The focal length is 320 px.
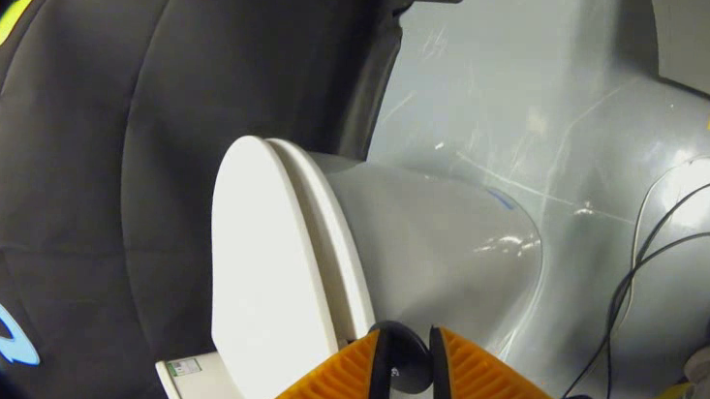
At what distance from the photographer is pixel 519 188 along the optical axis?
39.6 cm

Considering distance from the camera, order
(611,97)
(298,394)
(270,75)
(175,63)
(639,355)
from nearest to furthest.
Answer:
(298,394), (639,355), (611,97), (175,63), (270,75)

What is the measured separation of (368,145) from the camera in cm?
77.7

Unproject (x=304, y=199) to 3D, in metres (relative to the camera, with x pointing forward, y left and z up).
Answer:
(0.180, 0.029, 0.000)

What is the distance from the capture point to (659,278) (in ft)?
0.692

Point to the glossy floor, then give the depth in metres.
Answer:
(518, 84), 0.402 metres

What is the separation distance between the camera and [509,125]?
1.367ft

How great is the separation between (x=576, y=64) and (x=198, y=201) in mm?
716

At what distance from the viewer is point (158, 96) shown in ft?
1.569

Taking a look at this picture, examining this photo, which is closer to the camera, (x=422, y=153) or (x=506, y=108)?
(x=506, y=108)

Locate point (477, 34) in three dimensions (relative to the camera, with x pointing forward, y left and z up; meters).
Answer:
(0.474, -0.207, 0.350)

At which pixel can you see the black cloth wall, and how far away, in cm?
(169, 133), 52.0 cm

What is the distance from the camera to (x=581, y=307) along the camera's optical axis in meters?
0.293

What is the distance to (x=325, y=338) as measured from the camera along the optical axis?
0.482ft

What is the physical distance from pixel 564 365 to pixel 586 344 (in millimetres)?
50

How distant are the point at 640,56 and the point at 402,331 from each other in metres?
0.432

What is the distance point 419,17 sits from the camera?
0.621 m

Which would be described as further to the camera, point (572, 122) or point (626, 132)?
point (572, 122)

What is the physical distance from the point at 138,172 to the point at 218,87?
241mm
